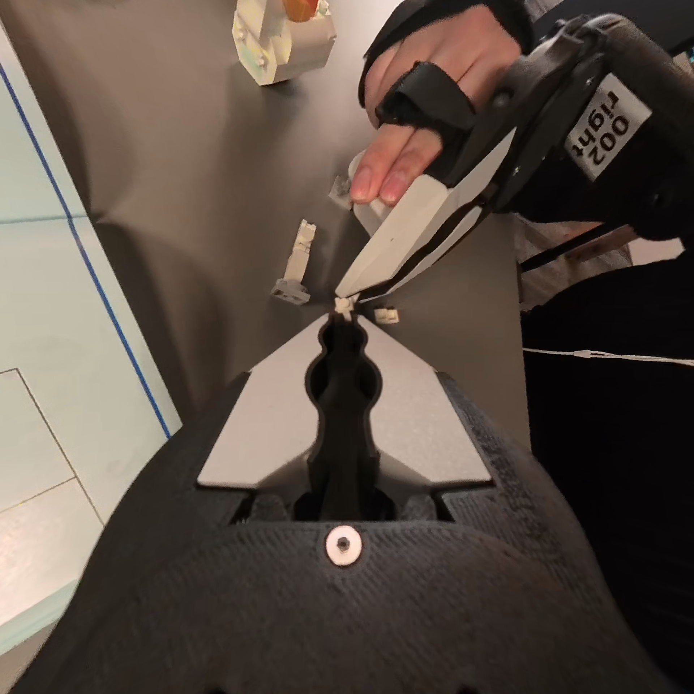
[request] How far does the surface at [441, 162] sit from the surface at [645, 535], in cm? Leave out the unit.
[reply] 25.2
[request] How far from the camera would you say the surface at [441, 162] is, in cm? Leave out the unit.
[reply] 12.4
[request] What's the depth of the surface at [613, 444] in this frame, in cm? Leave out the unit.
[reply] 20.3
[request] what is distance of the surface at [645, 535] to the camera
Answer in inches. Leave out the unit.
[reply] 7.2
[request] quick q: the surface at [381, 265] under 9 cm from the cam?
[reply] No.
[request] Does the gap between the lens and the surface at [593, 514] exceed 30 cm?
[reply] No.
